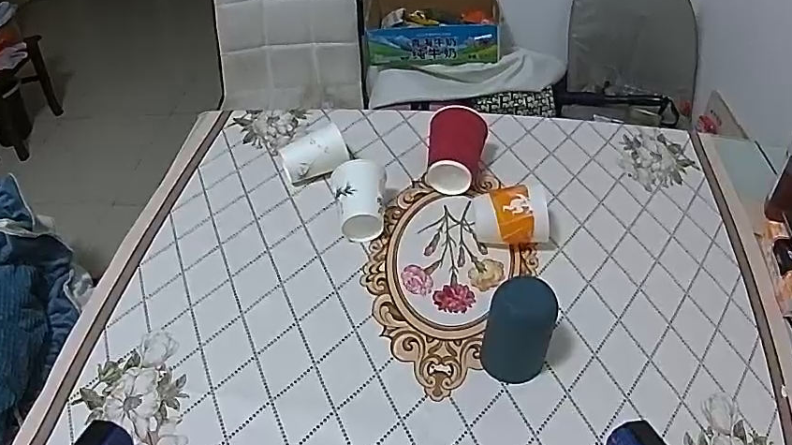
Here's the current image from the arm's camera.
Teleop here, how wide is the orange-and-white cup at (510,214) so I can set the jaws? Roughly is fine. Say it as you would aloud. Ninety-six millimetres.
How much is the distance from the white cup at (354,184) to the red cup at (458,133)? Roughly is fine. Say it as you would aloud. One hundred seventy-seven millimetres.
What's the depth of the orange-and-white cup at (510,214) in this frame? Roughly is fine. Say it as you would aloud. Six hundred eighty-seven millimetres.
